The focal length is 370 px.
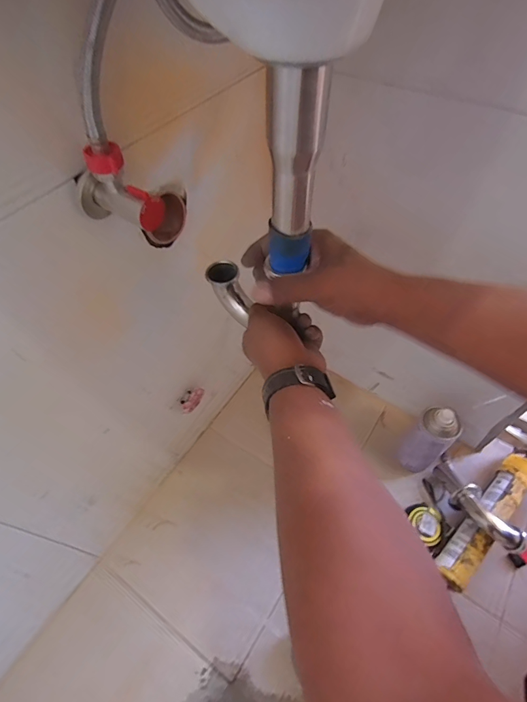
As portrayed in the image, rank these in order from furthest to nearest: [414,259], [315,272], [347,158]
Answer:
1. [414,259]
2. [347,158]
3. [315,272]

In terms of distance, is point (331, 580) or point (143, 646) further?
point (143, 646)

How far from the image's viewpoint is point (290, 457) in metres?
0.286

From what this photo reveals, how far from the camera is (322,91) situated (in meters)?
0.224

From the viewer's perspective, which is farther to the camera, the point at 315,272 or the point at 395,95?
the point at 395,95

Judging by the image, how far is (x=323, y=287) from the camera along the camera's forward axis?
0.313m

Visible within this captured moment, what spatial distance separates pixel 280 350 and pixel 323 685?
24.2 cm

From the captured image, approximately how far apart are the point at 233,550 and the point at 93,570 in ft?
0.772

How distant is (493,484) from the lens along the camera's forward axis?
663 millimetres

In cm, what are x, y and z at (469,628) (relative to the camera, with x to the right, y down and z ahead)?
(32.3, 43.4, 58.6)

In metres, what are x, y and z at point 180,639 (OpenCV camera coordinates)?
(-0.132, 0.456, 0.592)

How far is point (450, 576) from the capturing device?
1.920 feet

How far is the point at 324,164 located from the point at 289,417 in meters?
0.369

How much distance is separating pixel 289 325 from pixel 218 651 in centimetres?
54.4

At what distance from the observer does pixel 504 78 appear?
34.0 centimetres

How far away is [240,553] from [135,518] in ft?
0.660

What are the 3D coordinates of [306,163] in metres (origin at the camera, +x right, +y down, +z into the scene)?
(0.030, -0.129, 0.258)

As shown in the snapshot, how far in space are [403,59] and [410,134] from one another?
0.244 feet

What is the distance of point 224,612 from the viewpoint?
24.28 inches

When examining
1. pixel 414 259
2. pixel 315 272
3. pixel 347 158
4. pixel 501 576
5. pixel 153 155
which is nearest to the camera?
pixel 315 272

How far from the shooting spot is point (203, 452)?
0.768 meters

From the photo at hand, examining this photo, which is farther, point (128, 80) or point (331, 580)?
point (128, 80)

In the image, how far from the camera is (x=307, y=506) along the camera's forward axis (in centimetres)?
24.5
